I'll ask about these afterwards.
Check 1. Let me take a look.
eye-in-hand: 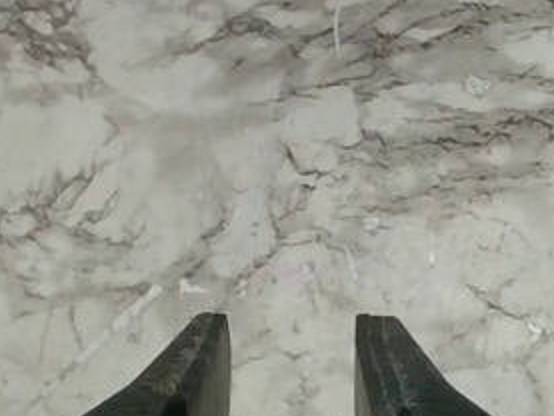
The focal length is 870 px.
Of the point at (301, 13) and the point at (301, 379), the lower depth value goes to the point at (301, 379).
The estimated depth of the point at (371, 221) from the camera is 35 centimetres.
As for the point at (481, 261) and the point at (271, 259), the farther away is the point at (271, 259).
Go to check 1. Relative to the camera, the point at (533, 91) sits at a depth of 32 centimetres.
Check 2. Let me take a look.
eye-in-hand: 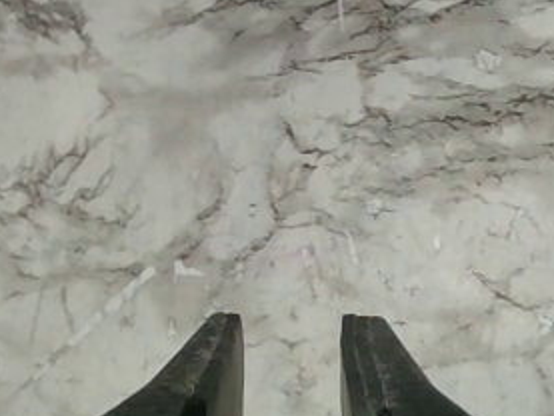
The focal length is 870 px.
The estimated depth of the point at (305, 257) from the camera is 34 centimetres.
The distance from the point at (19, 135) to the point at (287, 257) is 21 centimetres.
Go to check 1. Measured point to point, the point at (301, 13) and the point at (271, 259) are 12 centimetres apart.
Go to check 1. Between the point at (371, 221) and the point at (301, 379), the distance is 7 centimetres.
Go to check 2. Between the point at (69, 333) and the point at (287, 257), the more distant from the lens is the point at (69, 333).
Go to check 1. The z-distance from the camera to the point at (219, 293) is 39 centimetres.
